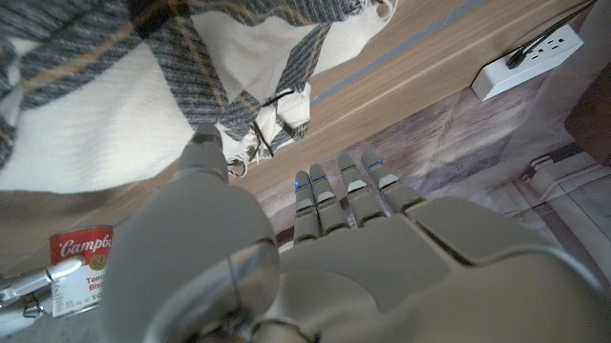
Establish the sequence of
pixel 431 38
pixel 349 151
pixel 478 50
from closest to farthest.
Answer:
pixel 431 38 < pixel 478 50 < pixel 349 151

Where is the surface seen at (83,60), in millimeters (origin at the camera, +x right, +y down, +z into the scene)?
(-103, -51, 101)

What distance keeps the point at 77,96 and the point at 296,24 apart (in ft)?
0.517

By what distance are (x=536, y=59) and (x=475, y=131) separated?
5.57 inches

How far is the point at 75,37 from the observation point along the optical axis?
0.096 metres

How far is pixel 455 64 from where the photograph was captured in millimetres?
391

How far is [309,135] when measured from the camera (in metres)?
0.456

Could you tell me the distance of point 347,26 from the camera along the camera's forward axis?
23.5 cm

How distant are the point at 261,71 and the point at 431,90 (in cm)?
41.2

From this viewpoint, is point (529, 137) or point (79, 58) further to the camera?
point (529, 137)

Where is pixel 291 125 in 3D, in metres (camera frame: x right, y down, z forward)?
(-0.017, -0.084, 0.377)

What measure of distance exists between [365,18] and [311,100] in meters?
0.134

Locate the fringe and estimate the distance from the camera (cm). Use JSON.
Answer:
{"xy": [238, 168], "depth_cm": 43.3}

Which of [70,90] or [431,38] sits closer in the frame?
[70,90]

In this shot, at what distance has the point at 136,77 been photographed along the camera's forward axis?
0.121 metres

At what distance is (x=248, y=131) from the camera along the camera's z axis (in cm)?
29.3

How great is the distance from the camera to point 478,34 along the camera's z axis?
33.7 cm

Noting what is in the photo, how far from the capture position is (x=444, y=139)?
0.485 m
